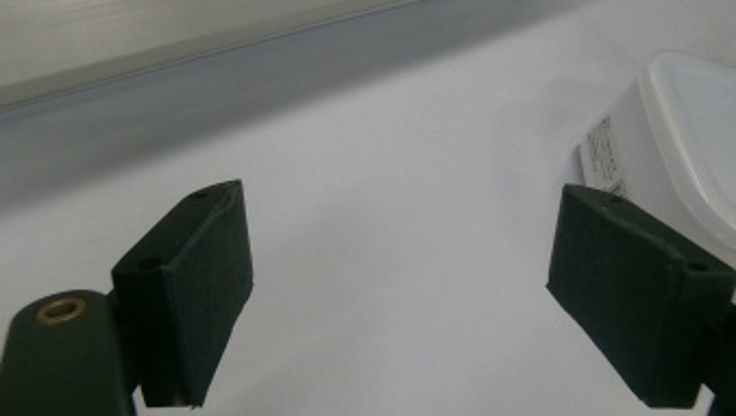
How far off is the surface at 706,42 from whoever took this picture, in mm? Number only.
402
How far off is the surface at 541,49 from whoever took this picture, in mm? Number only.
324
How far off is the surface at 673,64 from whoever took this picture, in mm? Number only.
231
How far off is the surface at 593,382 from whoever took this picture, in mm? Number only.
201
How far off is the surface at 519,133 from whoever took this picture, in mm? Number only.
272
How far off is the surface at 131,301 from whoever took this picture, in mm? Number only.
73
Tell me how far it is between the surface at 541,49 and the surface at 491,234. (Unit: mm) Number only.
164
